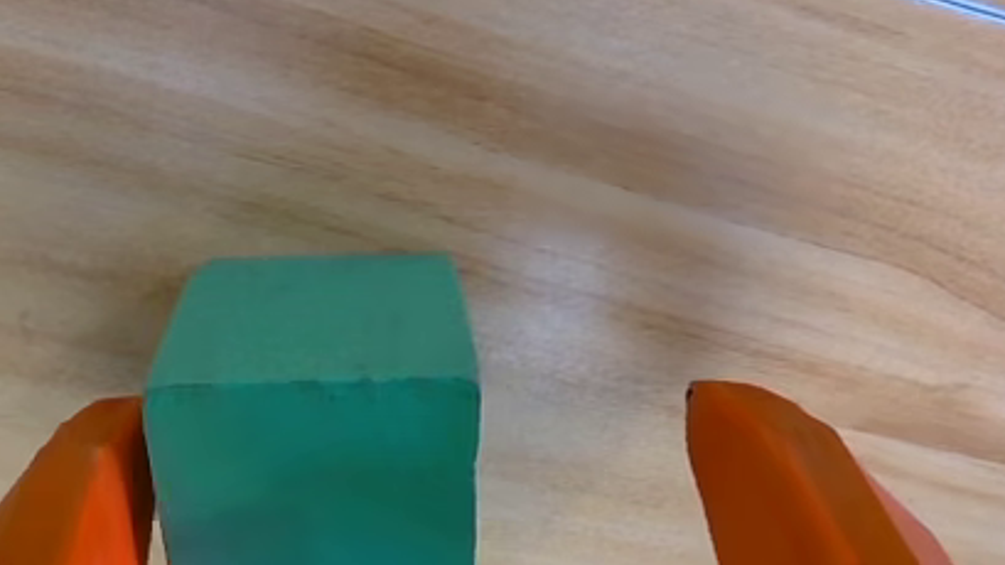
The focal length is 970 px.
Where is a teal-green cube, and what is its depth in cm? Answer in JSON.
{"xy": [315, 440], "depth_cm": 11.7}
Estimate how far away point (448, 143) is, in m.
0.141
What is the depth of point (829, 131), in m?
0.140
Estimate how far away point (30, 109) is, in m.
0.138
